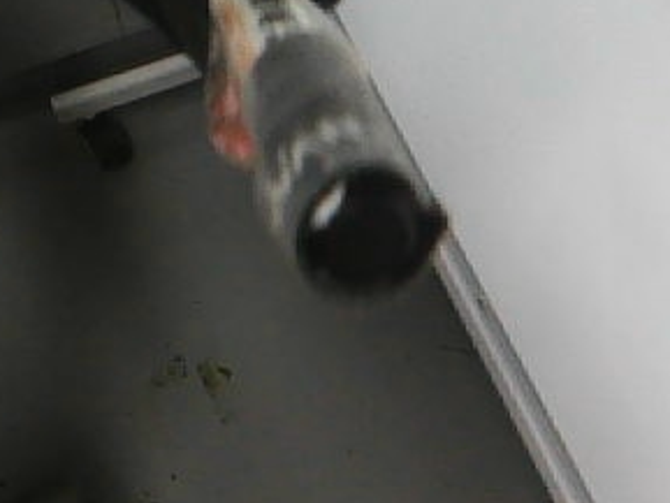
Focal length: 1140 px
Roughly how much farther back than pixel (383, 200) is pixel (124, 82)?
Roughly 44.3 inches

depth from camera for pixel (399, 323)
Roughly 45.5 inches

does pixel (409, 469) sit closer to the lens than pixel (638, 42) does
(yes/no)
No

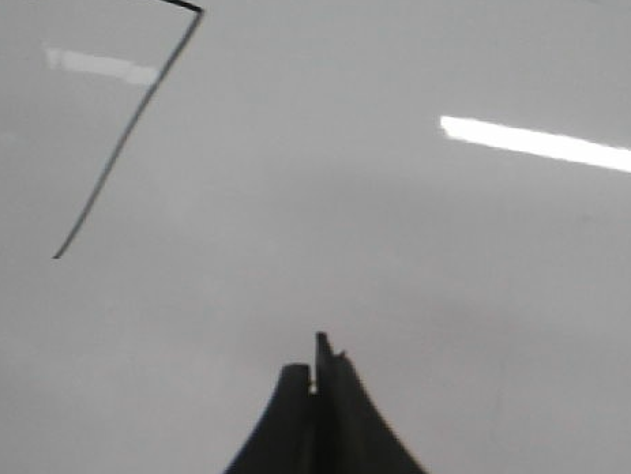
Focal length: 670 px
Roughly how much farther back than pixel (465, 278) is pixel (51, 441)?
Roughly 2.4 inches

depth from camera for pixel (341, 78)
Roughly 13.5 inches

